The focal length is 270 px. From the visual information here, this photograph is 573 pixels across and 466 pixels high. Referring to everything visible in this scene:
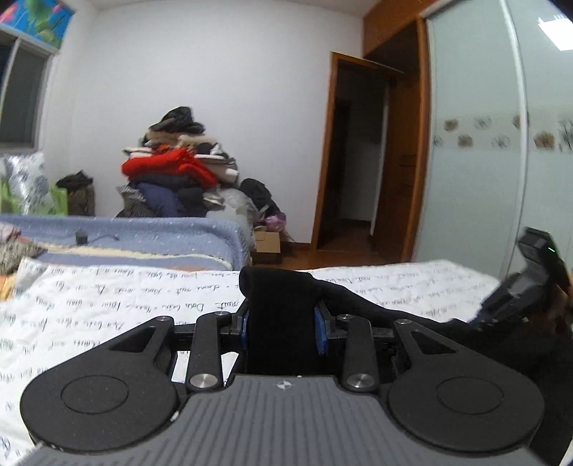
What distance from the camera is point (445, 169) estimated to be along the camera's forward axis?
133.0cm

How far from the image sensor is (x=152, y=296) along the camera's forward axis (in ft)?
1.660

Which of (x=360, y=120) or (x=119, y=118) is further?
(x=360, y=120)

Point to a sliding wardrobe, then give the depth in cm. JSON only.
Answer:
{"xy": [476, 143], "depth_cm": 105.6}

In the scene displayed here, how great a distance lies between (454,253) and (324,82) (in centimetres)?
207.5

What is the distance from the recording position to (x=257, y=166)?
2.448m

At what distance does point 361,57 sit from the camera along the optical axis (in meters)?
2.322

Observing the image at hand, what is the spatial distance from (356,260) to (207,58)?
2441 millimetres

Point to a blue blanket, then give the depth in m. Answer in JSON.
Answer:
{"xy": [143, 236], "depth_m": 0.969}

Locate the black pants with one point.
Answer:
(282, 305)

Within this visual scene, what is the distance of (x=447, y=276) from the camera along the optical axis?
2.504ft

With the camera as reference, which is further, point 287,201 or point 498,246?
point 287,201

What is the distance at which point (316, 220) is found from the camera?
2.674 metres

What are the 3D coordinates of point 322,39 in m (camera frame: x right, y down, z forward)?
(0.420, -2.125, 2.193)

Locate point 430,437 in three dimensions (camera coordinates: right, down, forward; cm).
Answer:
(3.2, 4.2, 3.9)

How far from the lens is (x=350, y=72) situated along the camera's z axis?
2548 millimetres

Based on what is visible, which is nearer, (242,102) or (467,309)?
(467,309)

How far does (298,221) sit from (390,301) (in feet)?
6.861

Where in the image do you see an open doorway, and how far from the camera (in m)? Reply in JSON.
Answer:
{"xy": [354, 157], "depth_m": 3.636}

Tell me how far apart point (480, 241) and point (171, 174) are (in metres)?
1.874

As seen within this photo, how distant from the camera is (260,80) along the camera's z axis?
222.2 centimetres
